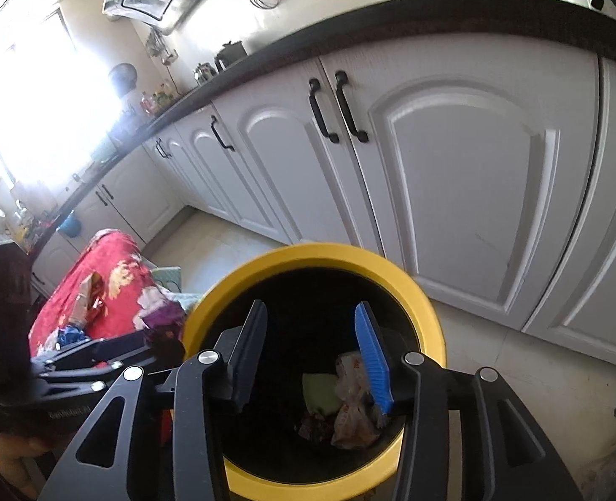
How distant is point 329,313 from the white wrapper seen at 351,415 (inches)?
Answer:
Looks like 6.6 in.
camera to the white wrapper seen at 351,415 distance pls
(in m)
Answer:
Its depth is about 0.328 m.
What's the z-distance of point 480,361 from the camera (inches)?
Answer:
I'd say 20.1 in.
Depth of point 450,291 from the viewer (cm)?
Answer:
Approximately 53.5 cm.
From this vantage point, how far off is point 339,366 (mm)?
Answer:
It's 366 mm away.
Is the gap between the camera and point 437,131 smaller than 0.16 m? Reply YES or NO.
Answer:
NO
